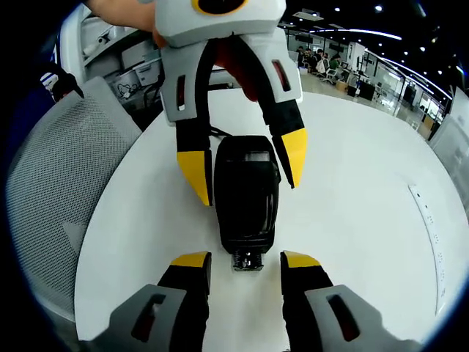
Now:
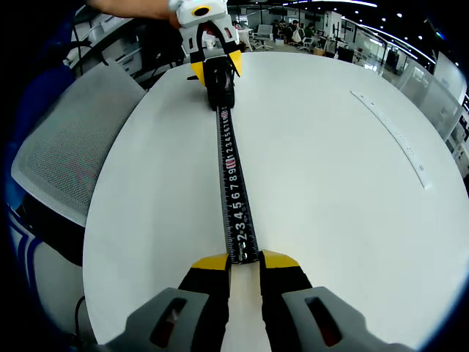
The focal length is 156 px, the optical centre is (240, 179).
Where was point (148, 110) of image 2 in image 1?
[131, 181]
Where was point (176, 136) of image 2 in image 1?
hidden
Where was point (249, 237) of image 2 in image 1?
moved
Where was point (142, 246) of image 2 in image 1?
out of view
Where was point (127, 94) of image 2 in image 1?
[114, 136]
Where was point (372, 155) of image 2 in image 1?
out of view
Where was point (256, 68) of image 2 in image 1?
hidden
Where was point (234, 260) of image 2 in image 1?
on the gripper
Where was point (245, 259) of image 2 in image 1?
on the gripper
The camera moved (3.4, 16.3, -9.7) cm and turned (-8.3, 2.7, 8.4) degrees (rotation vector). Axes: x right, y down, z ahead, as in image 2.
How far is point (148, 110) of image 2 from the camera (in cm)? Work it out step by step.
In image 1: (131, 181)
Lens distortion: too large to triangulate
Depth ≈ 29.3 cm
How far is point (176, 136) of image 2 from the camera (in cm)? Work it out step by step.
In image 1: hidden, so can't triangulate
Depth ≈ 22.1 cm
